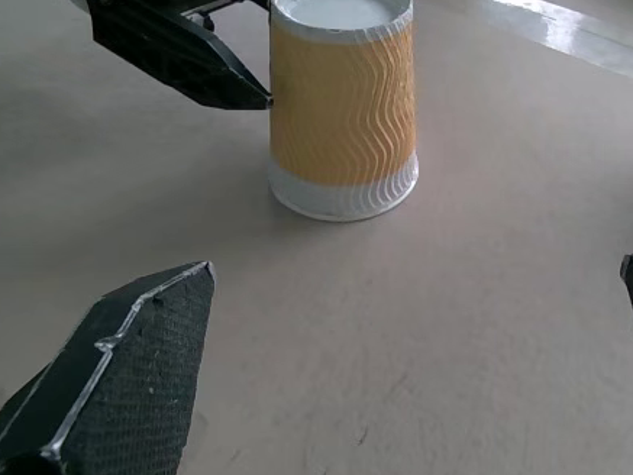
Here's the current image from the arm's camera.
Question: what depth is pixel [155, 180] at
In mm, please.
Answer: Approximately 287 millimetres.

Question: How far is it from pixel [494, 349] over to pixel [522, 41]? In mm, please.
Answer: Estimated: 227 millimetres.

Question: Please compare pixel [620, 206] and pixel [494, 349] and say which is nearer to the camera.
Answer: Pixel [494, 349].

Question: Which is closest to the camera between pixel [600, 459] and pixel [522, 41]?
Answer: Pixel [600, 459] is nearer.

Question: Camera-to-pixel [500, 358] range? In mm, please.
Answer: Estimated at 207 millimetres.

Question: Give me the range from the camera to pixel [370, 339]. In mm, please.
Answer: Approximately 218 millimetres.

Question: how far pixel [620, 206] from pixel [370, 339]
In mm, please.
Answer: I'd say 134 millimetres.

